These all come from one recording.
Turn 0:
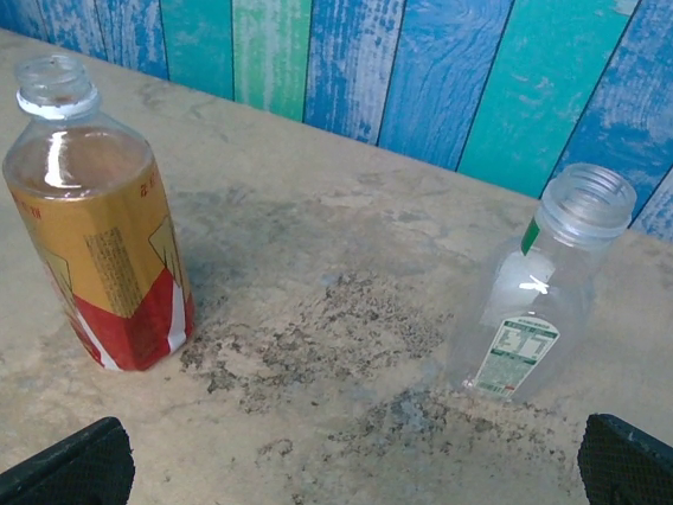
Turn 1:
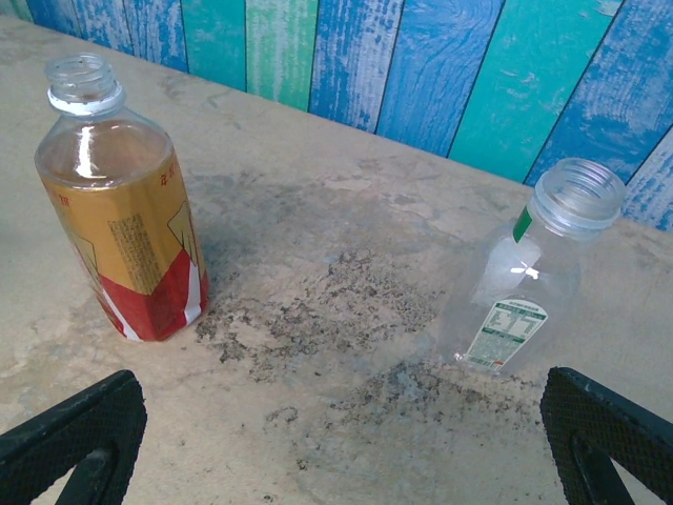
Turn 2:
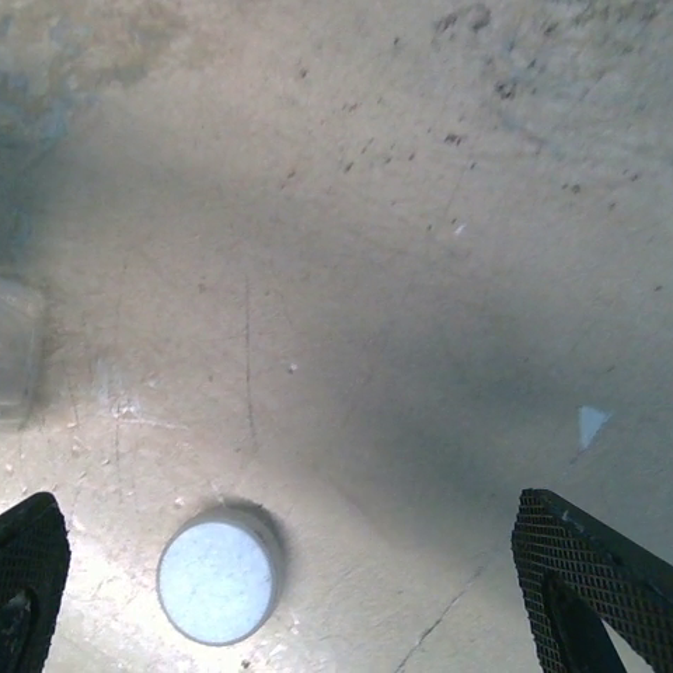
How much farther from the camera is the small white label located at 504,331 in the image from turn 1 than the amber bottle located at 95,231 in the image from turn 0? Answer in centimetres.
4.3 centimetres.
